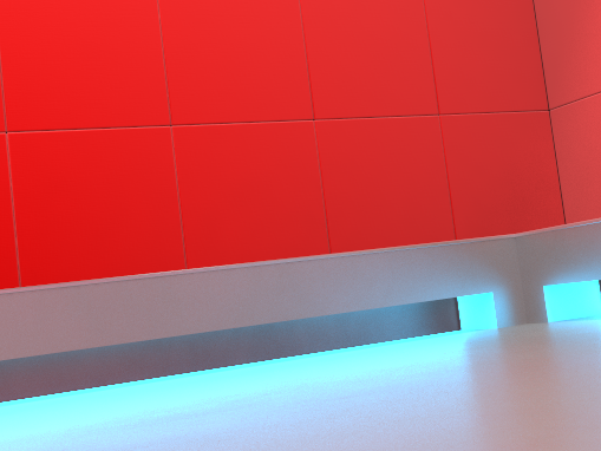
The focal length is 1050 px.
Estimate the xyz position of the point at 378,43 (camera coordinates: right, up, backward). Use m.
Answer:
(0.28, 0.66, -3.73)

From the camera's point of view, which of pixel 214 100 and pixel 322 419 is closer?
pixel 322 419

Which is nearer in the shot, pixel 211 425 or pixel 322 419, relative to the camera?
pixel 322 419

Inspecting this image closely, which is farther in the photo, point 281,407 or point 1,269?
point 1,269

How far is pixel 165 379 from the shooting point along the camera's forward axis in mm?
2566

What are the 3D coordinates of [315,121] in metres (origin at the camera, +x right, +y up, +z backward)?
(0.05, 0.36, -3.60)

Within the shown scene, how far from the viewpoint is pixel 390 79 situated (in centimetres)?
373

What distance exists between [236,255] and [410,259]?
83cm

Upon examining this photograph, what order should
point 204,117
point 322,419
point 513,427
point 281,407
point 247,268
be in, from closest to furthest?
point 513,427
point 322,419
point 281,407
point 247,268
point 204,117

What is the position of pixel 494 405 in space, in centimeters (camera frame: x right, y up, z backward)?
(22, -21, -119)

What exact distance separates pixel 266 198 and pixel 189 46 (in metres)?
0.56

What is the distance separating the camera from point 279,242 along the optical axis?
3.50 meters

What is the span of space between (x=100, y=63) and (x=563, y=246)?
5.13 ft

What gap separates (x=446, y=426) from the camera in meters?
1.07

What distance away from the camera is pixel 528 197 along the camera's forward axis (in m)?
3.90

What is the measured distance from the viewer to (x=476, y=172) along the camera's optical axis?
3825 millimetres

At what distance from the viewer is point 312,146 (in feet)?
11.8

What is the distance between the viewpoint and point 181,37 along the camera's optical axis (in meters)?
3.45

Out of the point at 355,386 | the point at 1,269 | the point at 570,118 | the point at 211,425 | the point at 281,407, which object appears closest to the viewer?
the point at 211,425

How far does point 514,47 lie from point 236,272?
1.86 metres

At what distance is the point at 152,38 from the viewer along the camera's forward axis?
3411mm

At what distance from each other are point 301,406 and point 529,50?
9.23ft

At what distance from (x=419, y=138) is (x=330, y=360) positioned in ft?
4.91
